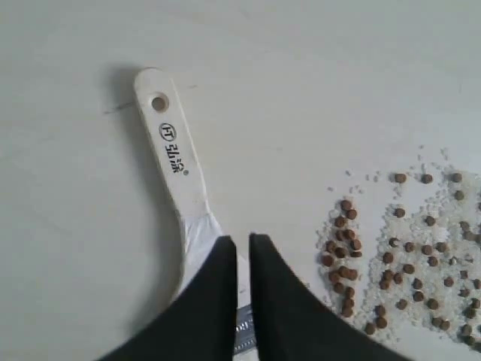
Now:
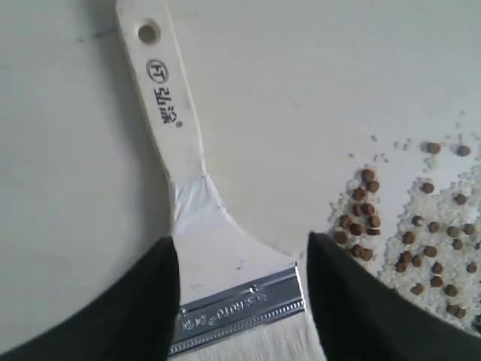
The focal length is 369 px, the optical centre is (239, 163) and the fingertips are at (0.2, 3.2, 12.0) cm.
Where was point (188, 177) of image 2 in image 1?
[195, 215]
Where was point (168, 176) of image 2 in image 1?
[179, 215]
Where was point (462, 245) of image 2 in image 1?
[437, 262]
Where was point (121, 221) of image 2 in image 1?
[142, 256]
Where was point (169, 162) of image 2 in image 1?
[179, 204]
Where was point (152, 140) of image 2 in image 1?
[165, 186]
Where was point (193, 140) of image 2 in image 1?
[198, 184]
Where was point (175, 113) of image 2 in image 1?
[182, 163]
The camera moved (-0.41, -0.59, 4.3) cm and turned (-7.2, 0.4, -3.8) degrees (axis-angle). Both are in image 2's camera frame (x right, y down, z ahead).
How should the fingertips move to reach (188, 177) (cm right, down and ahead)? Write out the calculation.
In image 1: (195, 215)
Lens distortion: small
Corrected for the turn = (195, 215) rotated by (7.2, -0.4, 3.8) degrees = (191, 165)
Shift in y = 165 − 177 = -12 px
Pixels from centre = 165 − 163 = 2 px
Depth = (focal length × move down − pixels from centre × move ahead) / shift = (369 × (-0.59) − 2 × 4.3) / (-12) = (-217.71 − 8.6) / (-12) = -226.31 / (-12) = 18.9 cm
Right of the camera = (x − centre x) × depth / focal length = (188 − 239) × 18.9 / 369 = -2.6 cm
Down from the camera = (y − centre y) × depth / focal length = (177 − 163) × 18.9 / 369 = 0.7 cm
From the fingertips = (right, down, depth) − fingertips = (-2.6, 0.7, 18.9) − (0.2, 3.2, 12.0) = (-2.8, -2.5, 6.9) cm
If I closed now, would that point be between the fingertips? no
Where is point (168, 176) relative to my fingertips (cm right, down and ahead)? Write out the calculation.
In image 1: (179, 215)
Lens distortion: small
Corrected for the turn = (179, 215) rotated by (7.2, -0.4, 3.8) degrees = (175, 164)
Shift in y = 164 − 176 = -12 px
Pixels from centre = 164 − 163 = 1 px
Depth = (focal length × move down − pixels from centre × move ahead) / shift = (369 × (-0.59) − 1 × 4.3) / (-12) = (-217.71 − 4.3) / (-12) = -222.01 / (-12) = 18.5 cm
Right of the camera = (x − centre x) × depth / focal length = (168 − 239) × 18.5 / 369 = -3.6 cm
Down from the camera = (y − centre y) × depth / focal length = (176 − 163) × 18.5 / 369 = 0.7 cm
From the fingertips = (right, down, depth) − fingertips = (-3.6, 0.7, 18.5) − (0.2, 3.2, 12.0) = (-3.8, -2.5, 6.5) cm
If I closed now, would that point be between the fingertips? no
